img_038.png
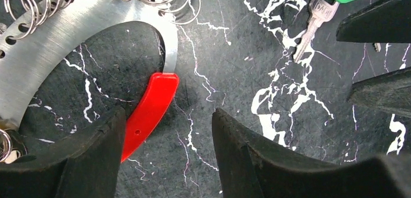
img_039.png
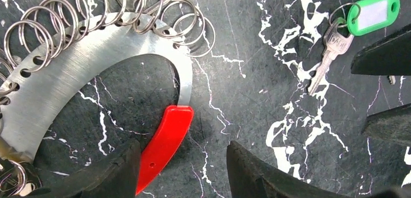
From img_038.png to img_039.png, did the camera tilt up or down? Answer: up
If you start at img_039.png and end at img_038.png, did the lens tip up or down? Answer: down
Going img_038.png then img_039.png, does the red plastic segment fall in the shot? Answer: yes
